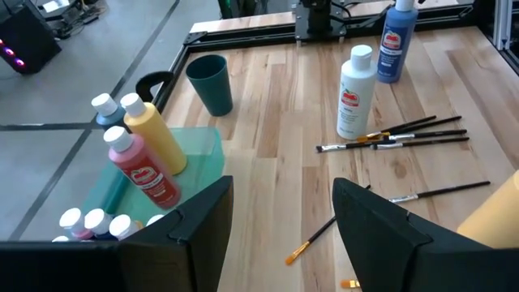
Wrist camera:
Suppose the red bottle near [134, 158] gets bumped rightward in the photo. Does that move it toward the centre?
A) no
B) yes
B
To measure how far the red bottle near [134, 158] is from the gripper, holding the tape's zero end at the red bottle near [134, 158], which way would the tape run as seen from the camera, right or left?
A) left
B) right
B
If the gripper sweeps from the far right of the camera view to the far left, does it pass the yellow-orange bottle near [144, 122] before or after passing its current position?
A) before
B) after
B
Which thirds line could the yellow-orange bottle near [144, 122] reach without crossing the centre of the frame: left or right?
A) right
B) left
B
